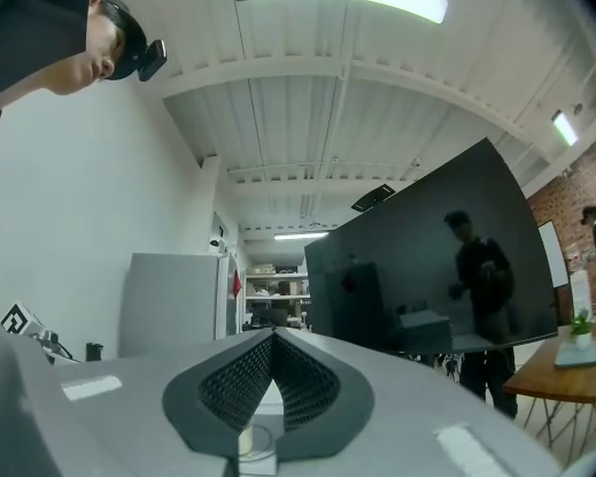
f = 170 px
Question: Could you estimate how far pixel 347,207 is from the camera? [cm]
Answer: 312.7 cm.

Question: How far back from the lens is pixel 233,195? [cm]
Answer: 227.7 cm.

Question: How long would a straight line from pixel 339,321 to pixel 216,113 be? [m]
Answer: 2.014 m.

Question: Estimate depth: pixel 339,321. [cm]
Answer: 94.2 cm.

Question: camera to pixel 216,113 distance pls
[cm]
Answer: 135.8 cm.

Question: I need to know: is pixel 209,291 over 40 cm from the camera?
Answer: Yep.

